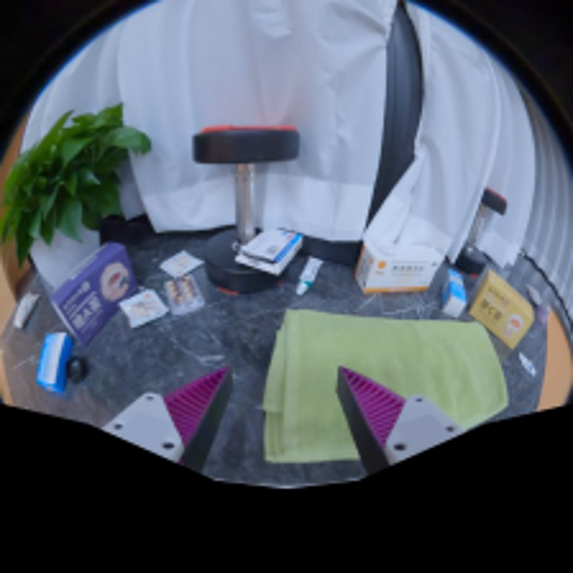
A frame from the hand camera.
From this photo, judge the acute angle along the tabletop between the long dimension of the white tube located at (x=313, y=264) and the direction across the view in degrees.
73
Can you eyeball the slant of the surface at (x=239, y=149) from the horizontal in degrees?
89
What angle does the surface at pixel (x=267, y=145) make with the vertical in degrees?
4
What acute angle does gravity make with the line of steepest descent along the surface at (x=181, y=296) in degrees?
88
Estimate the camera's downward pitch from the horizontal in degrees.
40
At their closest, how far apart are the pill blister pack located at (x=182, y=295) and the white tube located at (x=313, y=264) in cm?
16
